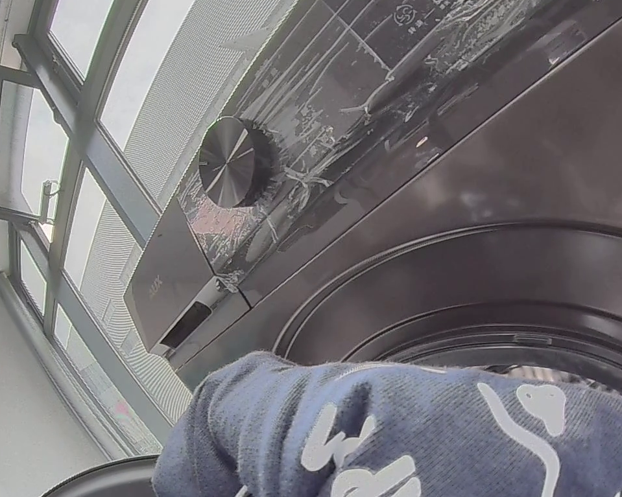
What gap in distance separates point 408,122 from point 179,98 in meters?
1.33

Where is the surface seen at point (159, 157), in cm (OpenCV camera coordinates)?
(-66.0, -41.8, 139.8)

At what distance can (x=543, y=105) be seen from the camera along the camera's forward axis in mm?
132

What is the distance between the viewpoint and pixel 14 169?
6.835 feet

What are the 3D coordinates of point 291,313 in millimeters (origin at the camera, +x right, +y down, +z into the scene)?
(-15, 49, 250)

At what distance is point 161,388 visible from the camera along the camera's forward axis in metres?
2.10

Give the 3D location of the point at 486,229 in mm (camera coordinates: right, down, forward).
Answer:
(91, -12, 166)

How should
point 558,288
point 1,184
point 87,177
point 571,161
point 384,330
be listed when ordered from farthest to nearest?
point 1,184 → point 87,177 → point 384,330 → point 558,288 → point 571,161

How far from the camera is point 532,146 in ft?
0.46

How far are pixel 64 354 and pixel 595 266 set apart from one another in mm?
4262

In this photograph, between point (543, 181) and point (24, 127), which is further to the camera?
point (24, 127)

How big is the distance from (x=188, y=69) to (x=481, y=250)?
4.414 ft

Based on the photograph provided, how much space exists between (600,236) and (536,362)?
81mm

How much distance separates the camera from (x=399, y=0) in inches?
5.66

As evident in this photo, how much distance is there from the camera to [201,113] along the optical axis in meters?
1.21

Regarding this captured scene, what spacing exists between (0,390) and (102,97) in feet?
10.80

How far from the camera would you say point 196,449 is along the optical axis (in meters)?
0.08

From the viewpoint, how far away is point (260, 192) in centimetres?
21.5

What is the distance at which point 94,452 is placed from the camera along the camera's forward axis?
2781 mm

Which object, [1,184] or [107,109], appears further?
[1,184]

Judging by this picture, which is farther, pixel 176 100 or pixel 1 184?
pixel 1 184

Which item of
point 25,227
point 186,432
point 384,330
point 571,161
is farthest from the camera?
point 25,227

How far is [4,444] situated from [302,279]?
409.2cm
